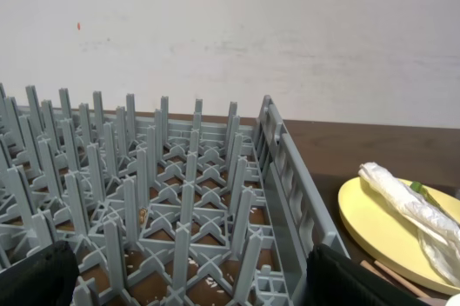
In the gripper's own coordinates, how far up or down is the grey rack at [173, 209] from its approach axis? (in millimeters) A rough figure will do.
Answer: 132 mm down.
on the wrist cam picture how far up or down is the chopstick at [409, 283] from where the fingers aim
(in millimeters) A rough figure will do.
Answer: 161 mm down.
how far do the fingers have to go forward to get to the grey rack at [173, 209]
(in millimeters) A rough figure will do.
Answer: About 204 mm.
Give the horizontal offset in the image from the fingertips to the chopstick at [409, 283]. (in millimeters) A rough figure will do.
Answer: 214 mm to the right.
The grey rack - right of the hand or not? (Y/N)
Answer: N.
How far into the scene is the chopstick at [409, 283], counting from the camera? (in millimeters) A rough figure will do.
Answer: About 275 mm.
